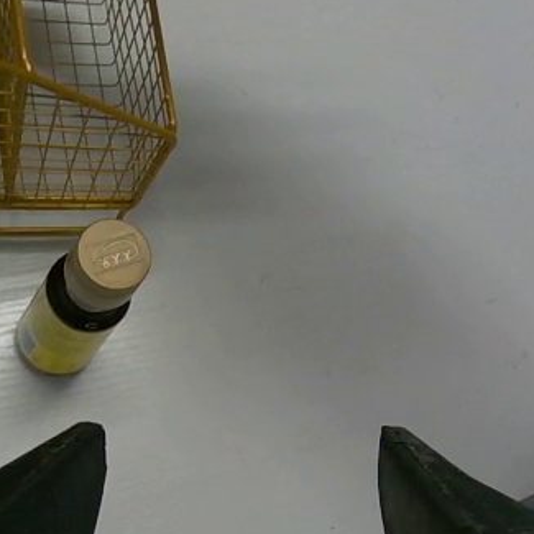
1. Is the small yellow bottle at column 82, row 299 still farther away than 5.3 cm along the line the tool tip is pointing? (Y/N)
Y.
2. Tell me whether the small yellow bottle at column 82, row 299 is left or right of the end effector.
Left.
